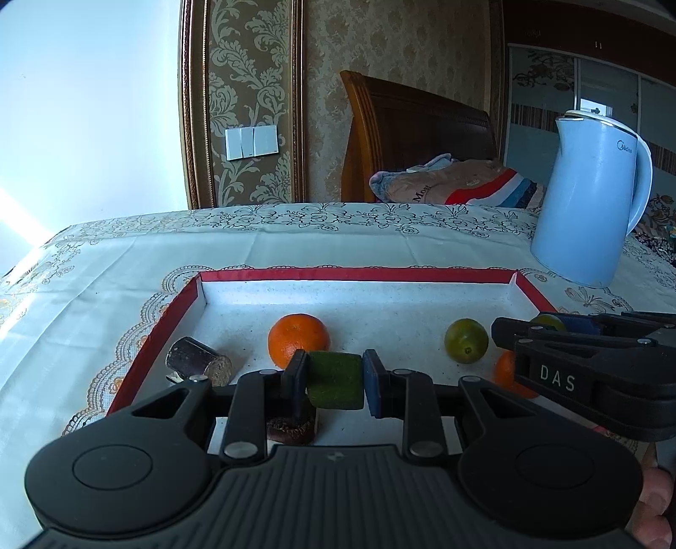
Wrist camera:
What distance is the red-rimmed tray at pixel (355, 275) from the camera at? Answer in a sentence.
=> The depth of the red-rimmed tray at pixel (355, 275) is 282 mm.
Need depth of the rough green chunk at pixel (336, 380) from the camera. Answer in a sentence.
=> The rough green chunk at pixel (336, 380) lies at roughly 131 mm from the camera.
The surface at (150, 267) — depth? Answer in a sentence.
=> From the viewpoint of this photo, the surface at (150, 267) is 352 mm away.
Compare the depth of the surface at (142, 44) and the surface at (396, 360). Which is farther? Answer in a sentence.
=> Out of the surface at (142, 44) and the surface at (396, 360), the one further from the camera is the surface at (142, 44).
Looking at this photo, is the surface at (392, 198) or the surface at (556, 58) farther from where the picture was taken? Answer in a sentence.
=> Between the surface at (392, 198) and the surface at (556, 58), the more distant from the lens is the surface at (556, 58).
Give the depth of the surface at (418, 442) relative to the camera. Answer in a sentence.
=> The depth at the surface at (418, 442) is 63 mm.
